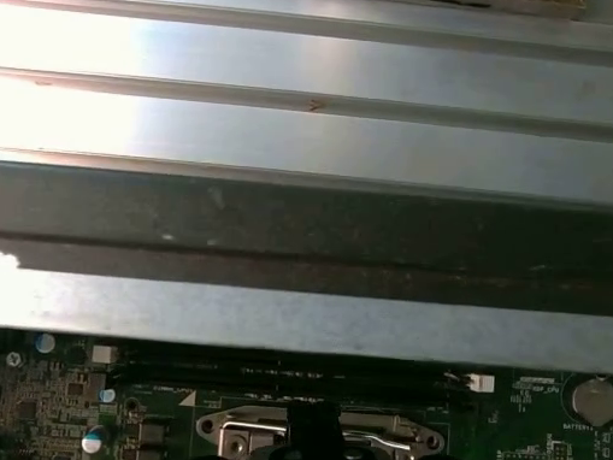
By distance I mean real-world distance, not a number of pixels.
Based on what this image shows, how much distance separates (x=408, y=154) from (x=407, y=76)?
0.04 metres

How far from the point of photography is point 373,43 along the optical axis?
0.793 ft

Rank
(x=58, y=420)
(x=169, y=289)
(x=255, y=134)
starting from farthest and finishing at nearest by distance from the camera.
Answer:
(x=255, y=134) > (x=58, y=420) > (x=169, y=289)

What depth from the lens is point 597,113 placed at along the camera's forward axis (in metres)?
0.24

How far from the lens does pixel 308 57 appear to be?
9.40 inches

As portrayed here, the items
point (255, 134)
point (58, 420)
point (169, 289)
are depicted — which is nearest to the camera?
point (169, 289)

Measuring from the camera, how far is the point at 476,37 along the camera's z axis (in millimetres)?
246

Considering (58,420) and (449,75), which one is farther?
(449,75)

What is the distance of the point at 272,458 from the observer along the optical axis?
10.9 centimetres

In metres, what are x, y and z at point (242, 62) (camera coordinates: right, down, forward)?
(-0.032, -0.083, 0.236)

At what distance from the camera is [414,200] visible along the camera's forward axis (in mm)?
55

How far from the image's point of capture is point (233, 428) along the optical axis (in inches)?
7.53

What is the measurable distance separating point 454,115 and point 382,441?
0.16 m

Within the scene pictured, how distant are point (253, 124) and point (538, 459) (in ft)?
0.64

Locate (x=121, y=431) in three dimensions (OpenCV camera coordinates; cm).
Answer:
(-7.6, 8.3, 19.0)

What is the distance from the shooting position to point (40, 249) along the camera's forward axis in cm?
5.2

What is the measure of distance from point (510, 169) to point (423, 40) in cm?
7.7

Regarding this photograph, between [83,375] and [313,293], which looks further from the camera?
[83,375]

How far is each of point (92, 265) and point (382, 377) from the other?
0.17 meters

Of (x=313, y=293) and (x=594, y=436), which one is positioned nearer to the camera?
(x=313, y=293)

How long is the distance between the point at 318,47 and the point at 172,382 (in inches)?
6.76

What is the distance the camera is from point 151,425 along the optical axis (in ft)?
0.61

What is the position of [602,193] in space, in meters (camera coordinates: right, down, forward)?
(0.144, -0.018, 0.239)
